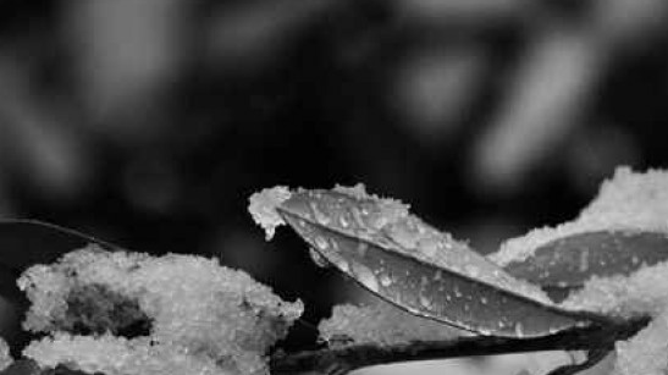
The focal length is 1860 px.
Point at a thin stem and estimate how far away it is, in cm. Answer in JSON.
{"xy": [450, 349], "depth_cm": 30.6}
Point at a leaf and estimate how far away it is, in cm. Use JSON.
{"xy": [423, 266], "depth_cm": 30.0}
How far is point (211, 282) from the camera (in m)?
0.314
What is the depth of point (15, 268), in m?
0.316
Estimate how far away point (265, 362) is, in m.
0.306
